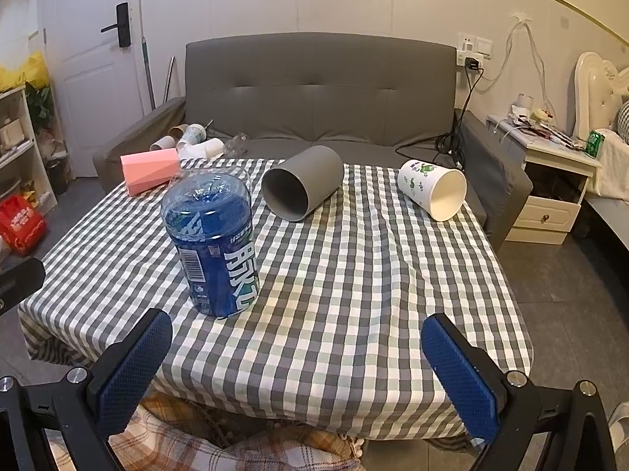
Which sits closer to the frame's left border: the grey cup located at 321,174 or the white printed paper cup located at 437,187?
=> the grey cup
From the camera's view, the white printed paper cup located at 437,187 is on which side of the nightstand located at 537,157: right or left?
=> left
If x increases rightward in the image, is the image x of the nightstand located at 537,157 minus the image x of the grey cup located at 321,174 positive or negative?
=> positive
Of the two upright gridlines in a rule-of-thirds overlay, which one, left or right, is closer to the blue soda bottle located at 205,209?
=> left
